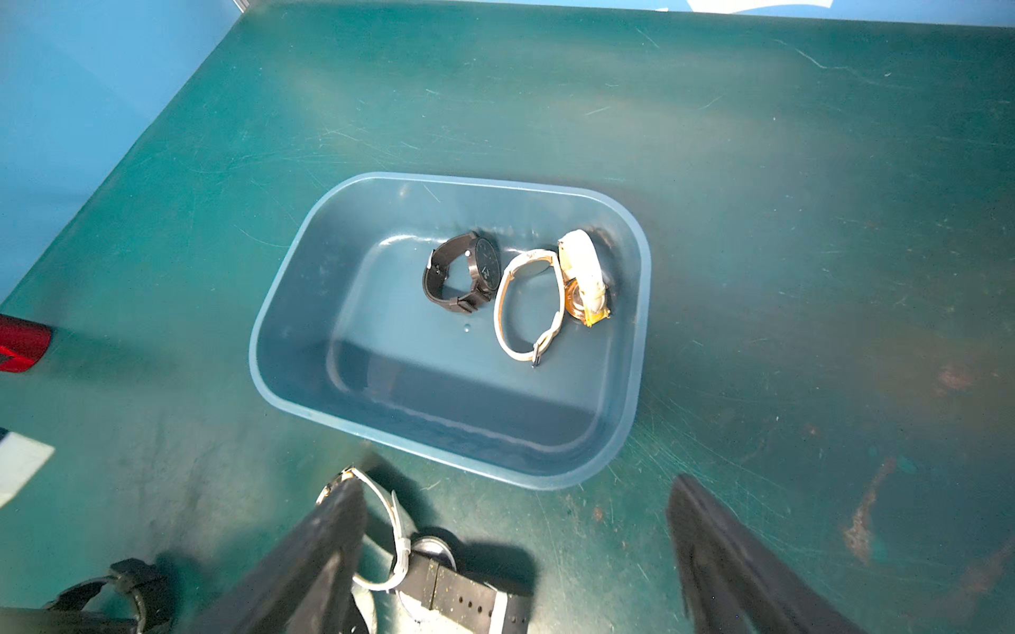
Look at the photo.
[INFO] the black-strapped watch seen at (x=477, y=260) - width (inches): 2.4
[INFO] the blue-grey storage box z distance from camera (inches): 11.1
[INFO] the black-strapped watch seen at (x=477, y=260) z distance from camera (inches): 10.0
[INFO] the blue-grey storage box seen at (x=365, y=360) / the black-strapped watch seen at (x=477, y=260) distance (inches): 4.7
